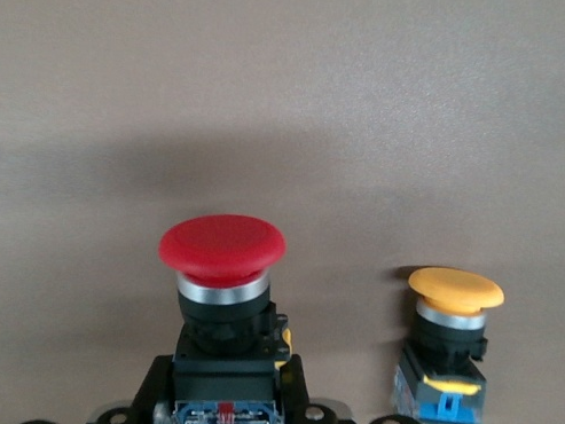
1. How far off is the button near column 221, row 248 from the orange-yellow cap near column 456, row 290?
1. 6.9 in
2. 4.4 in
2
2. Give the depth of the button near column 221, row 248 relative to the camera.
1. 1.3 in
2. 2.6 in
3. 5.2 in
3
3. how far away is the spot at column 101, row 63 from the camera in this shot
1. 7.9 in
2. 5.4 in
1
4. Work out how far the spot at column 363, row 50 is from the camera's viewpoint.
1. 34.4 in
2. 21.0 in
3. 7.8 in
4. 12.8 in
3
